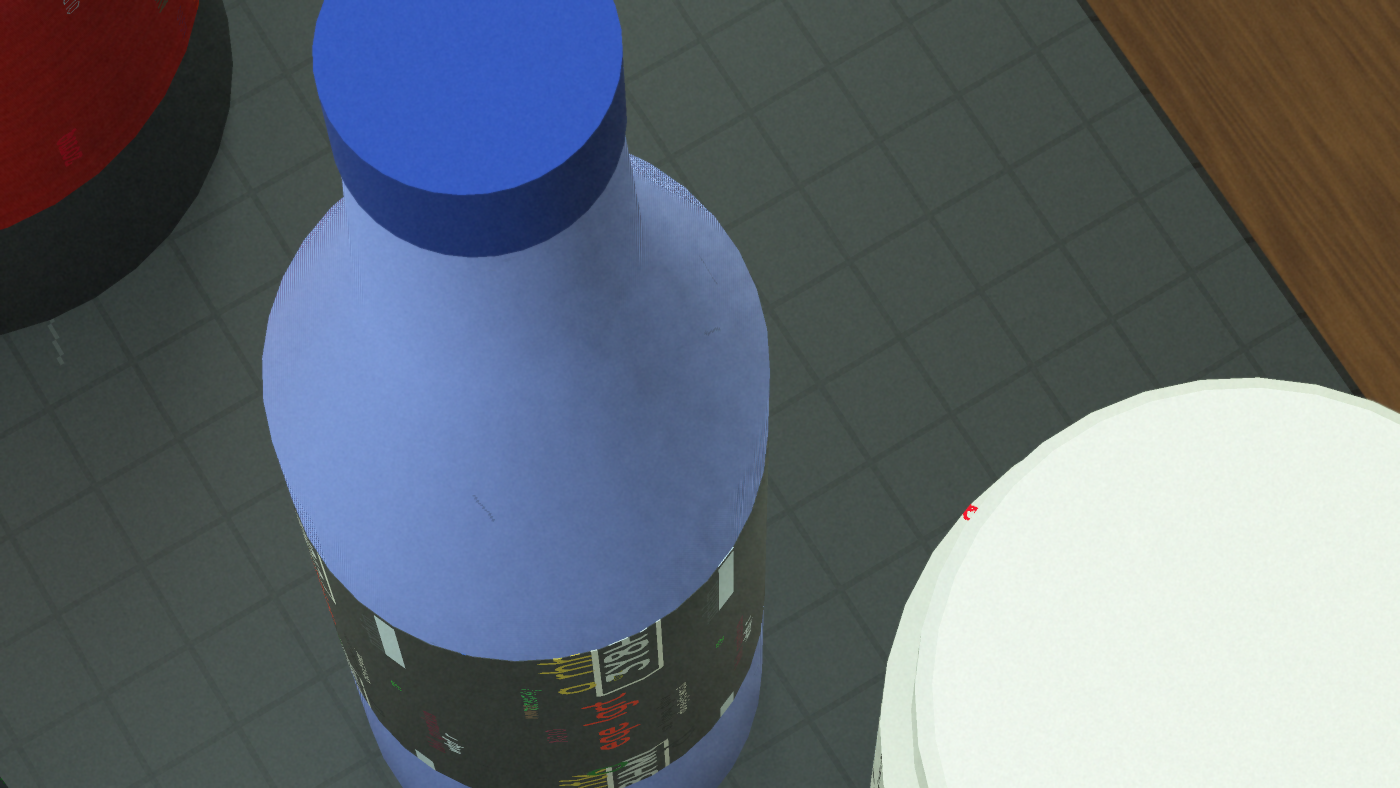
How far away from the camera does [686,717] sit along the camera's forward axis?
1.809ft

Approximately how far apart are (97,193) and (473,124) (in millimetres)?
220

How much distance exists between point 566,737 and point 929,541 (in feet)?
0.341

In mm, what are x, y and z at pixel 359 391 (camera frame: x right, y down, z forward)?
(-38, 0, 454)

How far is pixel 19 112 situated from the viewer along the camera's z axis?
56.4 cm

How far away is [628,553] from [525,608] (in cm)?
1.4

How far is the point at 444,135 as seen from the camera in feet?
1.290

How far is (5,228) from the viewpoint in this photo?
59.6cm

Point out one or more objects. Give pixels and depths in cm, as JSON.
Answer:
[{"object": "bottle", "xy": [522, 410], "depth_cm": 44.6}]

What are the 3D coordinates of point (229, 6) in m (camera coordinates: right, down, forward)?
(-0.075, -0.061, 0.650)

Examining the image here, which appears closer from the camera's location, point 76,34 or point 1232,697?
point 1232,697

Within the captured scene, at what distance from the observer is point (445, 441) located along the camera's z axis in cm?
45.1

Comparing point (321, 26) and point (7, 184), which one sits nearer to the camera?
point (321, 26)

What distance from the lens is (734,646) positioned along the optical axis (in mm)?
546

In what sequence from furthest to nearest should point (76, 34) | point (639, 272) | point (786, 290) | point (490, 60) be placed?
point (786, 290) → point (76, 34) → point (639, 272) → point (490, 60)

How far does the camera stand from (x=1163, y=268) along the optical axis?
63.5cm

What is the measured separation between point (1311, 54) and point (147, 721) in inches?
41.50

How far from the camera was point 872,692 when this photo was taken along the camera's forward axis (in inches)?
24.15
